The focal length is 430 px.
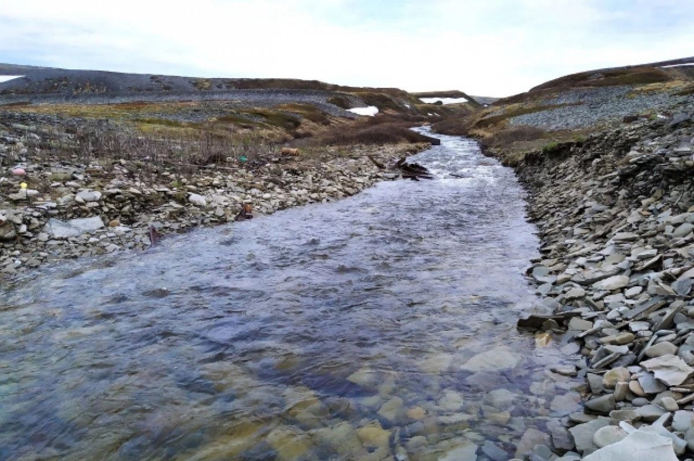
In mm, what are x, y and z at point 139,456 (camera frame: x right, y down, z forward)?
(-1825, 1985, 3816)

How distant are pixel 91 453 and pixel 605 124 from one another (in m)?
28.2

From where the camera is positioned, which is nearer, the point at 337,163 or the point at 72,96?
the point at 337,163

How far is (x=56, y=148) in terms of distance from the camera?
48.1ft

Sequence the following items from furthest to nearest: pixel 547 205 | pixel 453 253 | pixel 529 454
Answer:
1. pixel 547 205
2. pixel 453 253
3. pixel 529 454

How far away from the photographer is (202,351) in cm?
552

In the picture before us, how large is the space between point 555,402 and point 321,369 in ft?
8.19

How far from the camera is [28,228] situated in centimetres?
955

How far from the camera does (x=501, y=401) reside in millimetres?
4383

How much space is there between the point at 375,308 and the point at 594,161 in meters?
10.4

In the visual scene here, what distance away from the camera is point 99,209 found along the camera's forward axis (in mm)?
11008

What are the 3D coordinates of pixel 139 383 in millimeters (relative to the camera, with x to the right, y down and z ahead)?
(-2332, 1712, 4863)

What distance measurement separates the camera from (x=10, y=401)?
14.9 feet

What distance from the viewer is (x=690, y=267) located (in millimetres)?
5391

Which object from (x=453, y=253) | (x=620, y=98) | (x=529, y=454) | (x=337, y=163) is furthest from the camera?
(x=620, y=98)

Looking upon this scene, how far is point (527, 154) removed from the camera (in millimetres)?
22328

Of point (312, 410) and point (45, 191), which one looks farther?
point (45, 191)

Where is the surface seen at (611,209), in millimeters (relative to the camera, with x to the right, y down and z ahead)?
(5811, -457, 9523)

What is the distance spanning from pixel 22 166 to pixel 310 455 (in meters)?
12.5

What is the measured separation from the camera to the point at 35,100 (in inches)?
2527

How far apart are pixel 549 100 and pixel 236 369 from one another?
60430 millimetres

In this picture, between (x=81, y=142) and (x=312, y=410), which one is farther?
(x=81, y=142)

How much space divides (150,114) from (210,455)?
4519 cm
